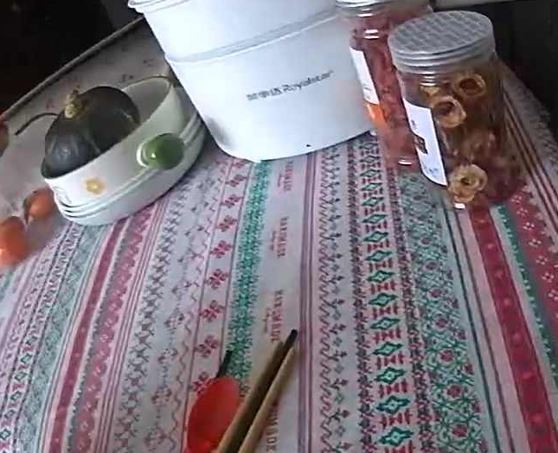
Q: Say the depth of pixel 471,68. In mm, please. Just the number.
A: 268
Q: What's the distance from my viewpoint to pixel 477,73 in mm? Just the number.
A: 271
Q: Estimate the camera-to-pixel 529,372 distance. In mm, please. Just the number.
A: 228
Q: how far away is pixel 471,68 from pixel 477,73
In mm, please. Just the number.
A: 6
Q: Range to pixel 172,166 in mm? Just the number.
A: 436
